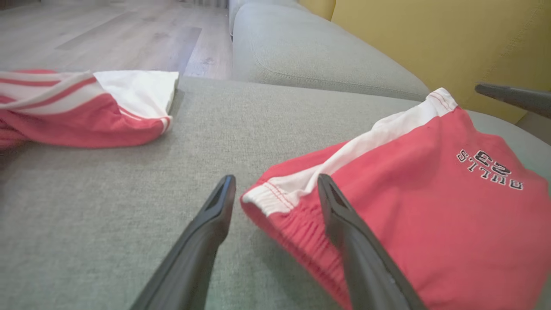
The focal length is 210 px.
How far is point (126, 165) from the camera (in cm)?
14.3
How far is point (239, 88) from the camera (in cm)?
27.3
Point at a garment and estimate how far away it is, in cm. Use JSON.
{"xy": [66, 110], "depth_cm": 12.9}
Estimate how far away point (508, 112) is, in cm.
60.7
